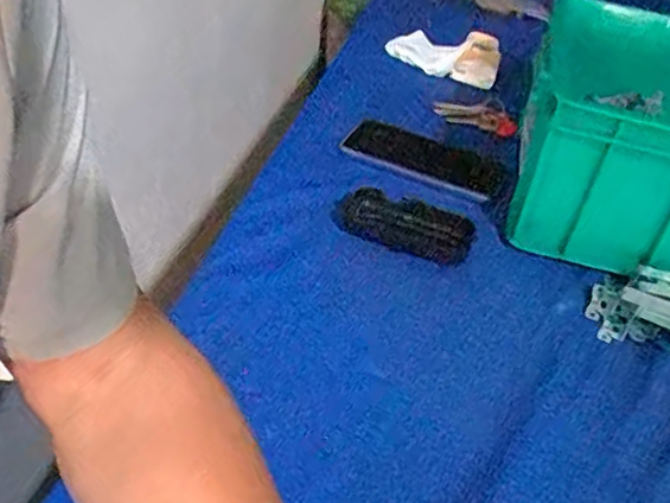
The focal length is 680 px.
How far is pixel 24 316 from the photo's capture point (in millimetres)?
297

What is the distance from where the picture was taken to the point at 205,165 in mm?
1410

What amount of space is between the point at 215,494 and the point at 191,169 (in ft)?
3.827

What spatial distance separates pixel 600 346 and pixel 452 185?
0.201 meters

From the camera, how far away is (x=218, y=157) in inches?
55.51

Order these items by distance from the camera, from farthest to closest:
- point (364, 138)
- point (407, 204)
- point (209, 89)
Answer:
point (209, 89) > point (364, 138) > point (407, 204)

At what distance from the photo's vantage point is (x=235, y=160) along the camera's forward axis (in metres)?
1.394

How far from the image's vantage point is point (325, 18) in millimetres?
1584

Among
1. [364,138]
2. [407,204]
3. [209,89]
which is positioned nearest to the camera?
[407,204]

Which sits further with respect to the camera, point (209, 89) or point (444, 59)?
point (209, 89)

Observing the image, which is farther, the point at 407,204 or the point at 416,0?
the point at 416,0

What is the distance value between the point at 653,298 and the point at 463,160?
12.63 inches

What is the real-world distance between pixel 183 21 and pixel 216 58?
108 millimetres

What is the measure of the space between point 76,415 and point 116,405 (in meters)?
0.021

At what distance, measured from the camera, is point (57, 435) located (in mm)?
339

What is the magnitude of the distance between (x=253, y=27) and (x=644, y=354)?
1169 mm

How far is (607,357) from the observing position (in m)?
0.524

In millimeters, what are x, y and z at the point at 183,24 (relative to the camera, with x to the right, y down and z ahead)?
(-324, -486, 1455)

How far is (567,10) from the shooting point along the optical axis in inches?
36.50

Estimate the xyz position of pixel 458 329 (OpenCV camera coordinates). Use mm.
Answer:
(104, 66, 569)

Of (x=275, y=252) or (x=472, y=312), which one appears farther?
(x=275, y=252)

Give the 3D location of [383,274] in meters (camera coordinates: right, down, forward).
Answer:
(0.044, 0.021, 0.603)

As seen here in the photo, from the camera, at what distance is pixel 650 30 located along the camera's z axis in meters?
0.784
